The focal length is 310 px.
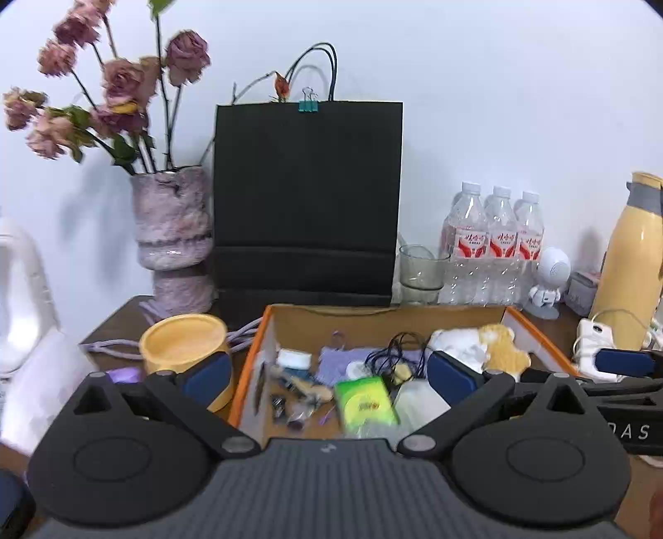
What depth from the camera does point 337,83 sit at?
43.0cm

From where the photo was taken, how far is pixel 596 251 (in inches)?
20.19

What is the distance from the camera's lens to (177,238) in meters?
0.406

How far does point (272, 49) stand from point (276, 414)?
0.532m

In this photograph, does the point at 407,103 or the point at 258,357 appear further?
the point at 407,103

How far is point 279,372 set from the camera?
12.47 inches

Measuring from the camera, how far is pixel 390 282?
1.390ft

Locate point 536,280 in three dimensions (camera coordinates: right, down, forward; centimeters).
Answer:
(39.7, 0.3, 50.2)

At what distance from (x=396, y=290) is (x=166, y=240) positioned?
0.385 metres

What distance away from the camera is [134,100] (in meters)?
0.262

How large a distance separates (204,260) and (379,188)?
0.287 metres

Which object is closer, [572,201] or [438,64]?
[438,64]

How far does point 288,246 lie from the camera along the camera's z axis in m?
0.415

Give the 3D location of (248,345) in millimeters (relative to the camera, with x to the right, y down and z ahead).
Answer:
(-107, 87, 387)

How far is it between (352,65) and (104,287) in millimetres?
681

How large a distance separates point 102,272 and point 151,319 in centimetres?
26.7

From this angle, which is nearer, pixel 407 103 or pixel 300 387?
pixel 300 387

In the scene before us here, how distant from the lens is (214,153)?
1.221 ft

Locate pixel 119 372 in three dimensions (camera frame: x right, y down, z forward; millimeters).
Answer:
(-199, 89, 233)

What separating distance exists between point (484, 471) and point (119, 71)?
16.58 inches

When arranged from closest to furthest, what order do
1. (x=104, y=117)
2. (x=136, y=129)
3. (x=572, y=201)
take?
1. (x=104, y=117)
2. (x=136, y=129)
3. (x=572, y=201)

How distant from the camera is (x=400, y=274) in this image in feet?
1.668

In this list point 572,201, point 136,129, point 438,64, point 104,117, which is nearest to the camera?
point 104,117
